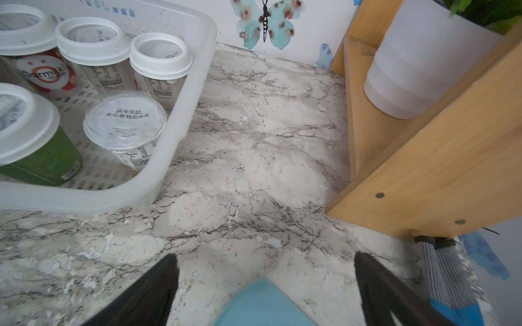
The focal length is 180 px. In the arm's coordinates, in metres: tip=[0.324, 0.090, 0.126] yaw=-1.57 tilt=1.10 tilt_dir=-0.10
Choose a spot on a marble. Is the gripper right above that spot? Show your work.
Marble: pixel (265, 255)
Going straight down, the gripper lands at: (239, 284)
Offset right in the image ≈ 0.027 m
Offset up in the image ≈ 0.027 m
Image right, in the arm's axes = (cos(yaw), sin(yaw)) = (cos(-1.57), sin(-1.57)) = (0.001, -1.000)
Image up, in the arm's axes = (-sin(yaw), cos(yaw)) = (1.000, 0.001)
Move = offset right × image right + offset up × image up = 0.027 × (0.001, -1.000) + 0.027 × (1.000, 0.001) = (0.027, -0.027) m
Target = tip + move = (0.324, 0.090) + (0.027, -0.027) = (0.351, 0.063) m
Distance to move = √(0.027² + (-0.027)²) = 0.038 m
Lined up (within 0.02 m)? 0.038 ≥ 0.02, so no
